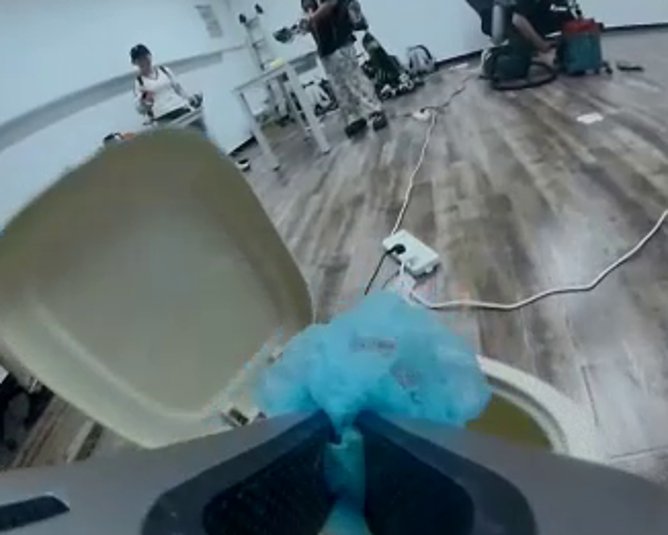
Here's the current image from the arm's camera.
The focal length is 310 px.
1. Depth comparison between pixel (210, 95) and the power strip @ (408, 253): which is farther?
pixel (210, 95)
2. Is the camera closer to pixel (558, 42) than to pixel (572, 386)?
no
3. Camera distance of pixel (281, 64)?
1.99 metres
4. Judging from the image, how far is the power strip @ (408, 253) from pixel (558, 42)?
2.56 metres
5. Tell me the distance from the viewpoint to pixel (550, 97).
1.65 metres
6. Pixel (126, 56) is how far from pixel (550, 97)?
3.99 metres
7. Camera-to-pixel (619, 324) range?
0.53 metres
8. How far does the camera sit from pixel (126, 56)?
2.59 metres
